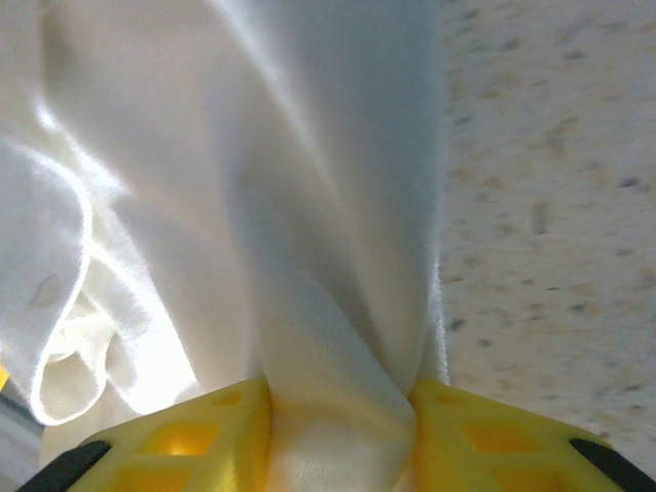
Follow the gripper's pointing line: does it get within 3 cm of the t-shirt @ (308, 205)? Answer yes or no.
No.
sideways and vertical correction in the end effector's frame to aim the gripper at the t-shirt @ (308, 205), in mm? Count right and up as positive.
(-6, 42)
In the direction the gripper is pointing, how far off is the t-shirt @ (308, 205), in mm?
16
